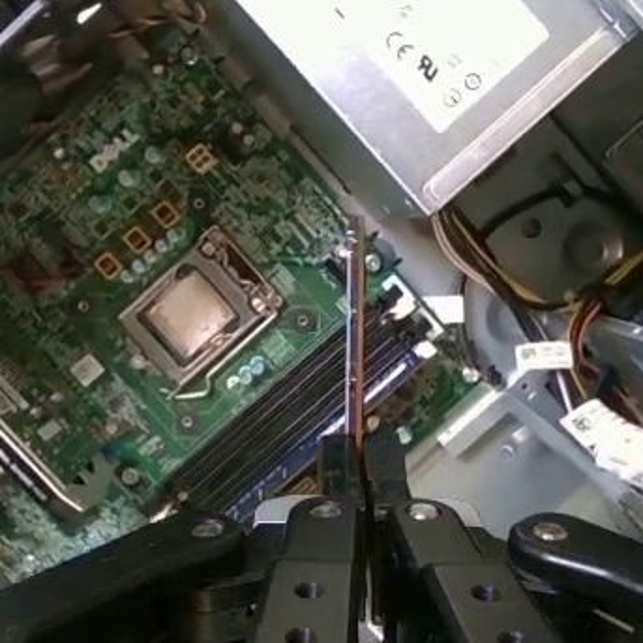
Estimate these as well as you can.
**The CPU socket: how wide? Measure in mm.**
68 mm, roughly.

